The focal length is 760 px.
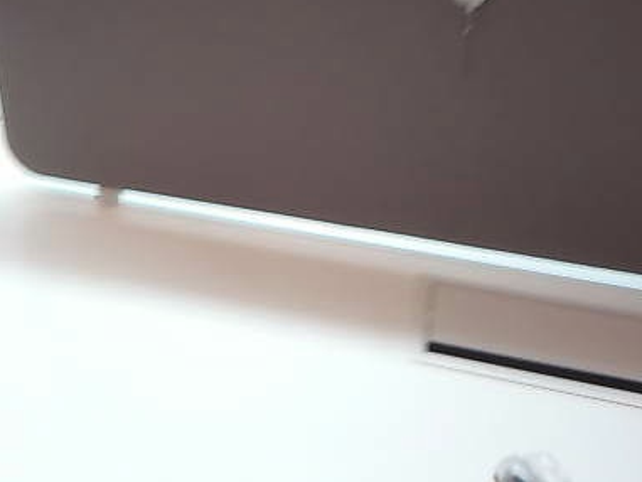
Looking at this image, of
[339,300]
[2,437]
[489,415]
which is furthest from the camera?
[339,300]

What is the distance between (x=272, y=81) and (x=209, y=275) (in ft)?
0.573

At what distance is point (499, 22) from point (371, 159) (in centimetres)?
15.4

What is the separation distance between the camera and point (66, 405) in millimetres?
515

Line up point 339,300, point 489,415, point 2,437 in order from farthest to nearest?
point 339,300, point 489,415, point 2,437

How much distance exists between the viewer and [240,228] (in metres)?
0.733

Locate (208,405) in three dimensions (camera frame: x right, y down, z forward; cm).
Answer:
(-7.7, 11.2, 52.9)

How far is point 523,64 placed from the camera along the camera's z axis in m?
0.595

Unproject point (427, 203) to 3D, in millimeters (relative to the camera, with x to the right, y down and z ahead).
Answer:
(92, -33, 673)

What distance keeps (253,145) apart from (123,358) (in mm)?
221

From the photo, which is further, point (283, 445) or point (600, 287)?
point (600, 287)

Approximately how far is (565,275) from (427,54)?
0.246 metres

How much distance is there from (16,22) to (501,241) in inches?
18.31

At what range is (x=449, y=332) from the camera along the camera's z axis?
2.041 ft

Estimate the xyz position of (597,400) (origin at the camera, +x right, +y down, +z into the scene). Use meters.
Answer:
(0.197, 0.113, 0.572)

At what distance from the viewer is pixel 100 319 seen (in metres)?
0.596

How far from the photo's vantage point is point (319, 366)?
57.4 centimetres

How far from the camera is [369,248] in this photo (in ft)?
2.361

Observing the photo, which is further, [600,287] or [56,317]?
[600,287]

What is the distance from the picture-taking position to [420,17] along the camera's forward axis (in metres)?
0.591

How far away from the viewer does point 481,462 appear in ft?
1.674

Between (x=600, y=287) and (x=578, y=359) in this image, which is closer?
(x=578, y=359)

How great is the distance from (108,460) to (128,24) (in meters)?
0.354
